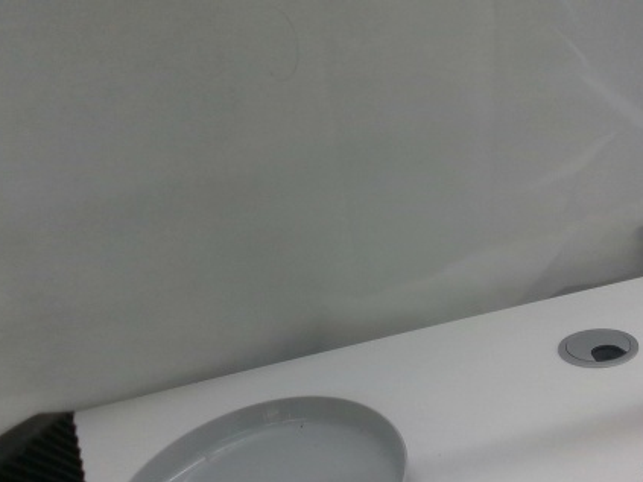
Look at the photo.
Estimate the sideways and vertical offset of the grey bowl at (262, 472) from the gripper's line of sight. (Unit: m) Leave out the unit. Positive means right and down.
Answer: (-0.062, 0.215)
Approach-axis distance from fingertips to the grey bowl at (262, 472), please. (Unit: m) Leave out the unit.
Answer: 0.286
